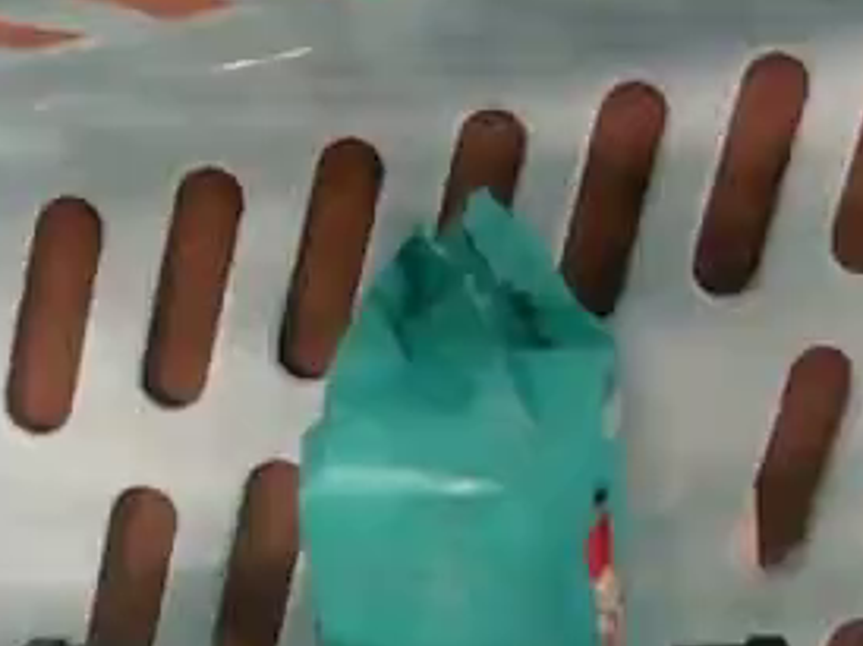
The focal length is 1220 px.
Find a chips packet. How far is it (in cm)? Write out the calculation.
Position in the image: (470, 644)
Opposite edges: (312, 607), (614, 585)
Span in the image = √((614 − 312)² + (607 − 585)²) = 303 px
Real span ≈ 4.0 cm
Depth = focal length × real span ÷ span in the image = 1220 × 4.0 ÷ 303 = 16.1 cm
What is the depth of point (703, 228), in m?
0.184
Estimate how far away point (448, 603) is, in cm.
15.4
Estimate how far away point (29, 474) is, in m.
0.190
